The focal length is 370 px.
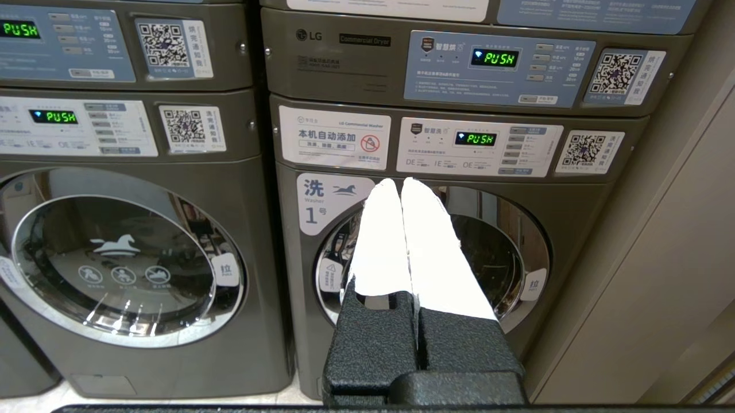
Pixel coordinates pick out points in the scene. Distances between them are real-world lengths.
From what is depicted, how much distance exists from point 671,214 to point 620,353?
0.431 meters

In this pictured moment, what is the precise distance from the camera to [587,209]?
73.2 centimetres

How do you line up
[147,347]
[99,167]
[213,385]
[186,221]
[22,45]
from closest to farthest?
1. [22,45]
2. [99,167]
3. [186,221]
4. [147,347]
5. [213,385]

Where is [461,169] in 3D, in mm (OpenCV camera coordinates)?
(162, -68, 655)

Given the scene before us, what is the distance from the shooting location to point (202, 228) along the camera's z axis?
76.4 cm

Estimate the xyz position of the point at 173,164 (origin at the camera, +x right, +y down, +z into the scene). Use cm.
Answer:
(-35.1, -7.8, 67.0)

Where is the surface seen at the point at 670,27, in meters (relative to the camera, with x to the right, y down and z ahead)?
(0.434, -0.261, 0.533)

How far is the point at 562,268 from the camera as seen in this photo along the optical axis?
2.730 feet

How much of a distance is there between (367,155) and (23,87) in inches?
21.24

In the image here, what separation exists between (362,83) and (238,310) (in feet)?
2.095

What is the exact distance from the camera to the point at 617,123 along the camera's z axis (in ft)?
2.029

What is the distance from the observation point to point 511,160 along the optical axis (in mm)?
646

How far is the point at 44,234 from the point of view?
29.80 inches

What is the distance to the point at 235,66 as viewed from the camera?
59.2 cm

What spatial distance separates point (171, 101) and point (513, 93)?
0.543m

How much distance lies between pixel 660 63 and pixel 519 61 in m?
0.225

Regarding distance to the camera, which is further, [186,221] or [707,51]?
[186,221]

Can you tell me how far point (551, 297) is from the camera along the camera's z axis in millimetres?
900

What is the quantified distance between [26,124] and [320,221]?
0.506 m

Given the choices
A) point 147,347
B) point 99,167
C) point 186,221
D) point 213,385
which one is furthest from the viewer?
point 213,385

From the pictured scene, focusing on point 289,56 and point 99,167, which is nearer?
point 289,56

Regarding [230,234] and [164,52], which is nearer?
[164,52]

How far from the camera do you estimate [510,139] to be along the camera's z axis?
2.036 ft
